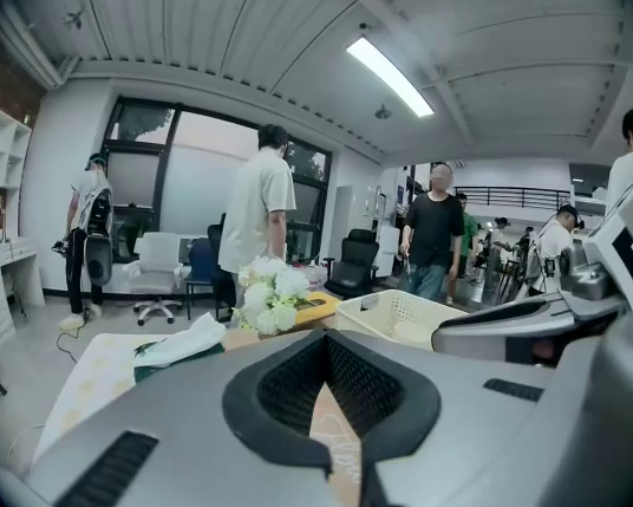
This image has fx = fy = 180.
1. How far does the camera sit from the surface at <196, 182>, in meters? Just the number.
2.09
2. How far does the camera sit from the surface at <398, 306>, in meters? Just the number.
0.47
3. How far does the camera sit from the surface at <431, 241>, in meters? Just the number.
1.36
4. How far does the camera sit from the surface at <175, 238>, in meters? Just the number.
1.75
5. How far does the camera sit from the surface at <305, 210>, in meters? Just the number.
3.14
